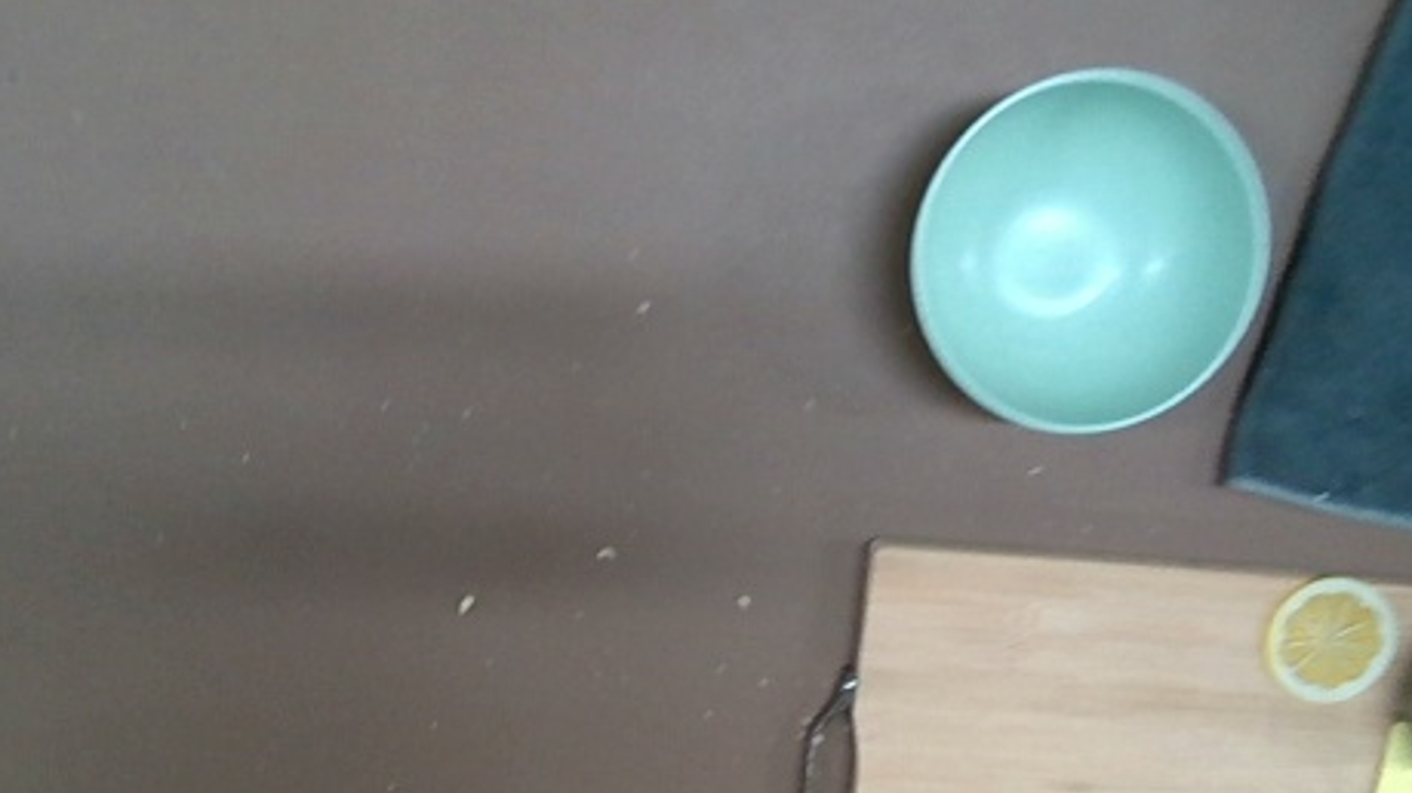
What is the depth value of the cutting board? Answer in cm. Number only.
54
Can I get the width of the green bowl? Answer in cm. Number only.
13
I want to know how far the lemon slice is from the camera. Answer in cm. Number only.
53
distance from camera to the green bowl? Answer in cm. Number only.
48
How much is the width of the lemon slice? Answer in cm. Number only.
6
